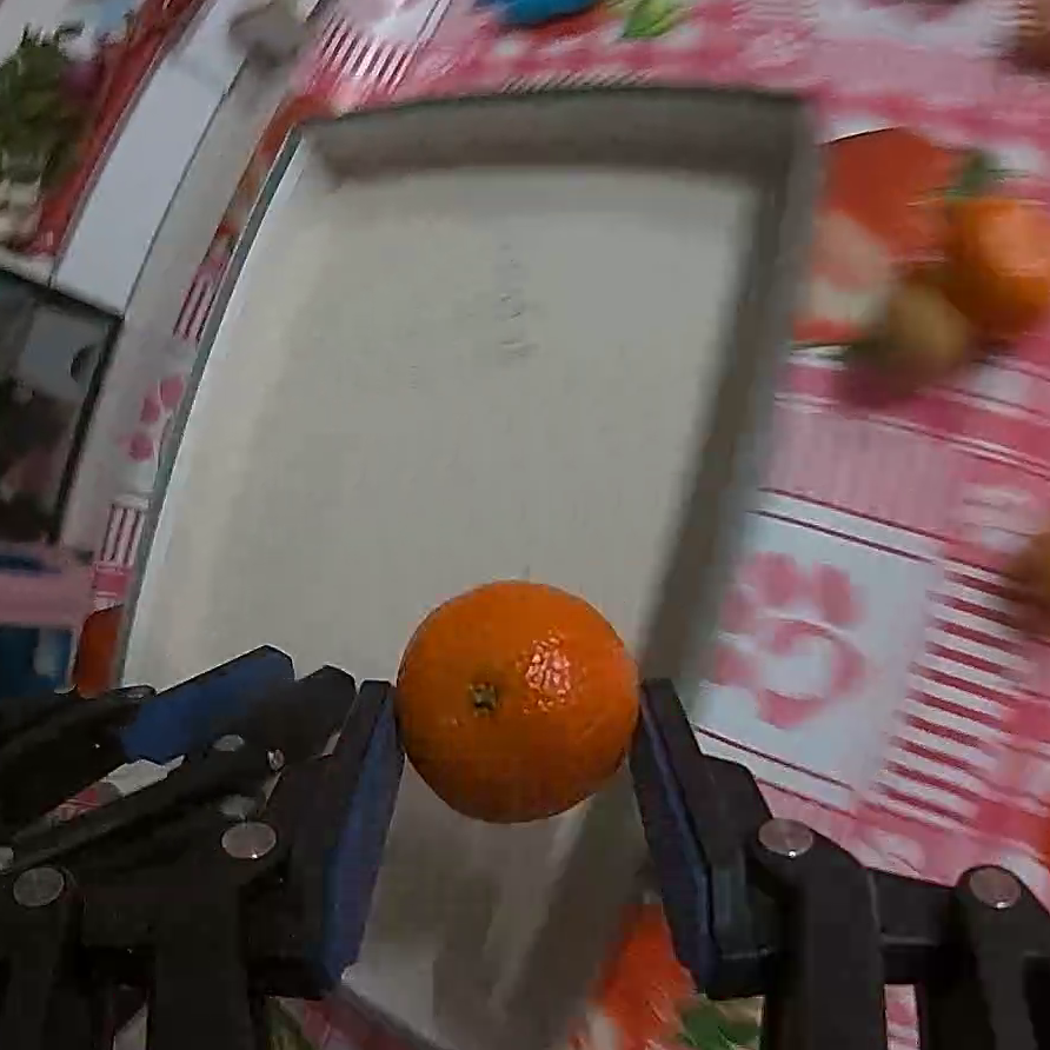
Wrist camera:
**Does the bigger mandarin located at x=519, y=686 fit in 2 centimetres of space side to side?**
no

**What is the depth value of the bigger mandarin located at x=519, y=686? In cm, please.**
roughly 10.8 centimetres

